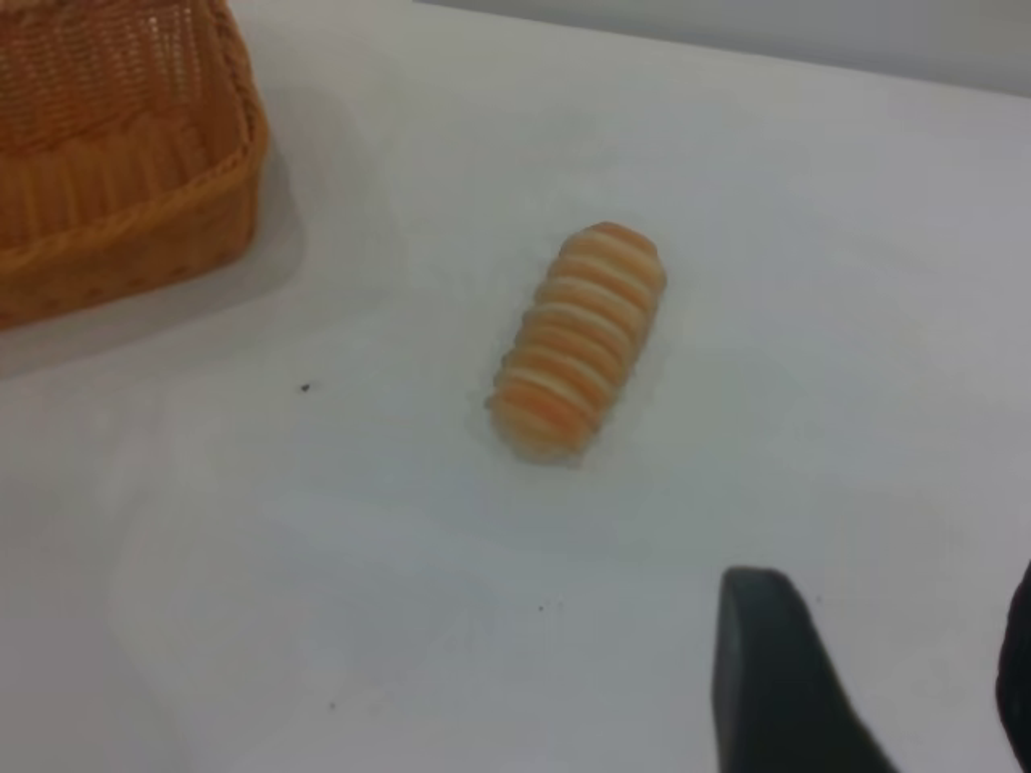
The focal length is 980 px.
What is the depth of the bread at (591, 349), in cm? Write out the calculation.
Real span ~ 6.2 cm
Edges: (524, 316), (630, 369)
Apparent span = sqrt((630 - 524)**2 + (369 - 316)**2) = 119 px
Distance from the camera = focal length * real span / apparent span = 980 * 6.2 / 119 = 51.1 cm
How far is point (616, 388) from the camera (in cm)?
50.5
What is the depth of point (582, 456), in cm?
51.1
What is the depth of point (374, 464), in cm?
51.1
